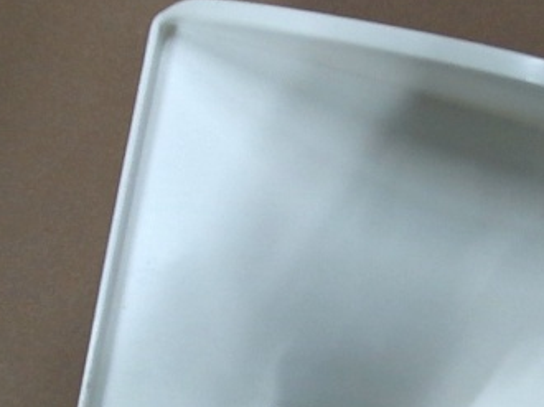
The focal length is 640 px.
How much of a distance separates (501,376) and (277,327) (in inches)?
2.80

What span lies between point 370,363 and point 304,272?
3.5 centimetres

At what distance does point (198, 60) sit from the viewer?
0.170 m

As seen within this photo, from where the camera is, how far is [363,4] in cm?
23.7

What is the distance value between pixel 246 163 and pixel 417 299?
0.215 ft

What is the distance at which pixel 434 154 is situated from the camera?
179 mm

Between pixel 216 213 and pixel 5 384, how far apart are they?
4.62 inches

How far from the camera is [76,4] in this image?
0.235m

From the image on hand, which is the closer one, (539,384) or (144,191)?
(539,384)

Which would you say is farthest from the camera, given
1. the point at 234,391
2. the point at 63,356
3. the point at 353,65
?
the point at 63,356

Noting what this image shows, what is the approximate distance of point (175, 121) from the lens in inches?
7.61

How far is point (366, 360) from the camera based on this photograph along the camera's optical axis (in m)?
0.194

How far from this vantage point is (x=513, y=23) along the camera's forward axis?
0.784 feet

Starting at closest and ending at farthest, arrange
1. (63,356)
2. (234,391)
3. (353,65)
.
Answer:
(353,65), (234,391), (63,356)

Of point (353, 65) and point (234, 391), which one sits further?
point (234, 391)

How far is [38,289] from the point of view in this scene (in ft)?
0.810

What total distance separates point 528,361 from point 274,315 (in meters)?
0.080

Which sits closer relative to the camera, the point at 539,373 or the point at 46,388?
the point at 539,373

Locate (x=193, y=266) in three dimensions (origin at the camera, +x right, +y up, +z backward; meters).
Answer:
(-0.023, -0.019, -0.199)

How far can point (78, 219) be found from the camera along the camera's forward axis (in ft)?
0.801

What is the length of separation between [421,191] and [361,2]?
89mm

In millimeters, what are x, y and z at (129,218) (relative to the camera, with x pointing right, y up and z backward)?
(-44, -5, -209)

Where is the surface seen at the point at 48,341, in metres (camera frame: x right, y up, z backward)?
(-0.082, -0.052, -0.249)
